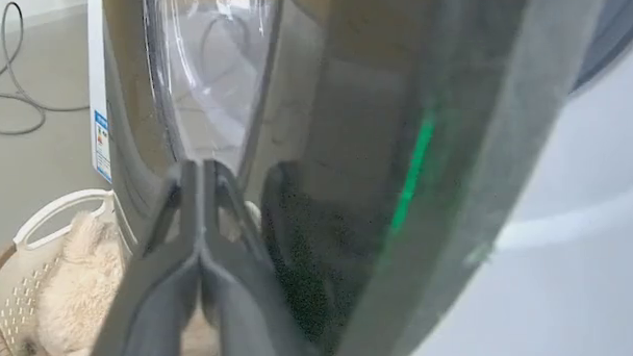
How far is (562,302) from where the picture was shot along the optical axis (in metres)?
0.383

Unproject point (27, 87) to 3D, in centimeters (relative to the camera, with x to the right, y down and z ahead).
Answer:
(-54.3, -17.0, 87.2)

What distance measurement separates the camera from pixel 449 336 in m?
0.452

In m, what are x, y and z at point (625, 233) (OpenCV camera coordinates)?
(0.174, 0.031, 0.341)

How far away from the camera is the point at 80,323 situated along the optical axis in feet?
1.483

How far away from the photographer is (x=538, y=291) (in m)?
0.389

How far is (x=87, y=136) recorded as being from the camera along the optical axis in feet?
2.681

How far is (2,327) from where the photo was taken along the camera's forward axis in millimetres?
416

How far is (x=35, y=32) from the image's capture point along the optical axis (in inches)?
40.45

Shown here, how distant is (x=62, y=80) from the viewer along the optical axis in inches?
36.19

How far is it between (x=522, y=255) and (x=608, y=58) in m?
0.136

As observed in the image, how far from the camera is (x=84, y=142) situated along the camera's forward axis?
802 mm

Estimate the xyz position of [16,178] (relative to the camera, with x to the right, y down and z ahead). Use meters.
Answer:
(-0.454, 0.004, 0.703)
